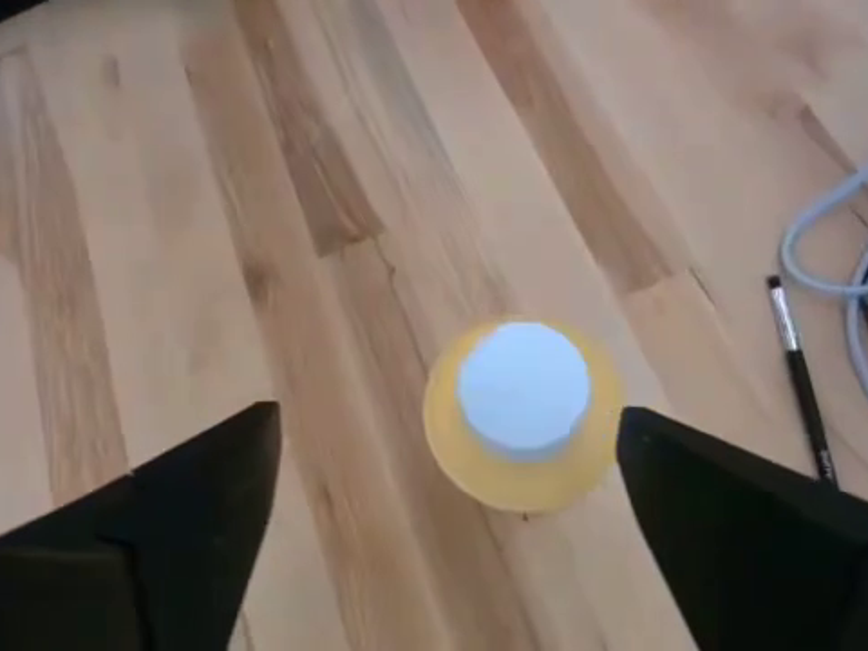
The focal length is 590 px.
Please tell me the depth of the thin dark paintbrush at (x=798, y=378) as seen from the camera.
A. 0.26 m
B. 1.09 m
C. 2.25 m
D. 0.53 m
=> A. 0.26 m
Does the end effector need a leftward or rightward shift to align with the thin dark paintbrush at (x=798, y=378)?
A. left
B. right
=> B. right
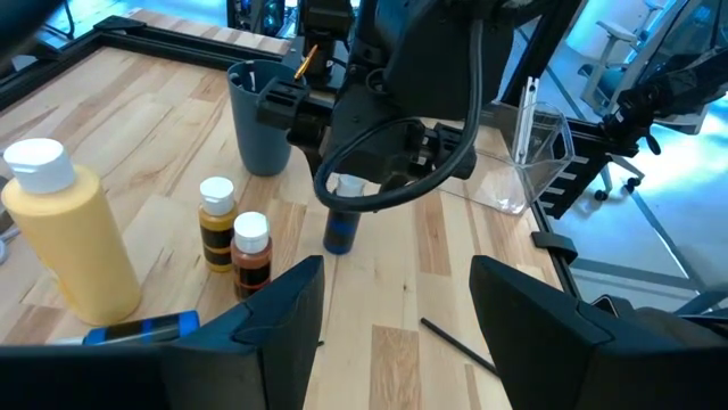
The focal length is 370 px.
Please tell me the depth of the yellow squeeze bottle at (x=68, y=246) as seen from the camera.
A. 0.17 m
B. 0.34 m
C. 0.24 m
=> C. 0.24 m
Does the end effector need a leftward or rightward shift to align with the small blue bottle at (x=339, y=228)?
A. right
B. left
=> B. left
